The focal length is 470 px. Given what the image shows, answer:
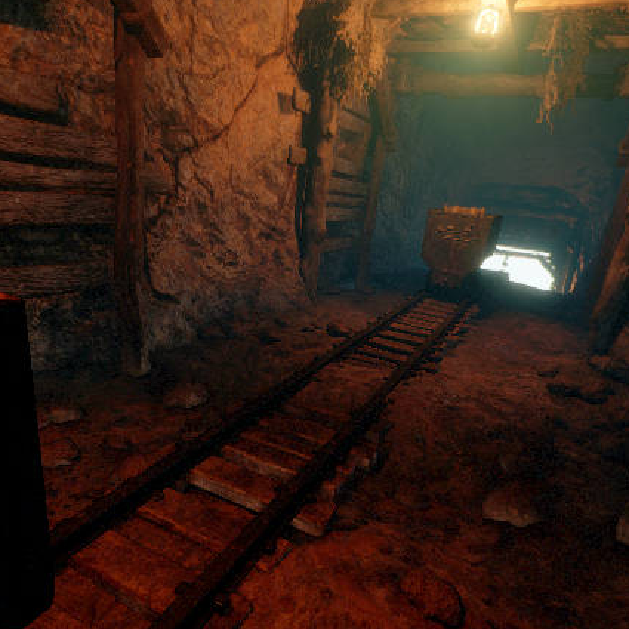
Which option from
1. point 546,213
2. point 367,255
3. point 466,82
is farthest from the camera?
point 546,213

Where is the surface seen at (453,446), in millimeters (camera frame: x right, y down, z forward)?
(1066, 1023, 3581)

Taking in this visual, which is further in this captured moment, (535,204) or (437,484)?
(535,204)

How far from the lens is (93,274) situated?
4.15 metres

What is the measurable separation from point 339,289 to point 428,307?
2184mm

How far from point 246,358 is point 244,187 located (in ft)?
8.73

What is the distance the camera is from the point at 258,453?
2990 millimetres

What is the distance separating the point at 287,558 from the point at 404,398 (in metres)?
2.09

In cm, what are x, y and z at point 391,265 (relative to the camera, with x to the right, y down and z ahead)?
(201, -123, 1266)

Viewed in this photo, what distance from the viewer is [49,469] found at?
9.14ft

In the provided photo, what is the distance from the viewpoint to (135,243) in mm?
4161

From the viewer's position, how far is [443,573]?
227 centimetres

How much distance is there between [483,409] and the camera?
413 centimetres

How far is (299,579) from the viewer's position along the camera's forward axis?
2.05 metres

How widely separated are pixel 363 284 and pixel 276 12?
511 cm

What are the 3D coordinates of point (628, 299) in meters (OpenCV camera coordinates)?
(3.70, -0.15, 5.72)

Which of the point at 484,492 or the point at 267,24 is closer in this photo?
the point at 484,492

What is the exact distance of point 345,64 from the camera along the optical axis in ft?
22.4

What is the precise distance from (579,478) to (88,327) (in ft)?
14.5

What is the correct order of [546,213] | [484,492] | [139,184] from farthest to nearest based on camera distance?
[546,213] > [139,184] > [484,492]

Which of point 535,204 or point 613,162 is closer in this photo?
point 613,162

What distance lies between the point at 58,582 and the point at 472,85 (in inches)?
363

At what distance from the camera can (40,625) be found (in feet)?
5.49
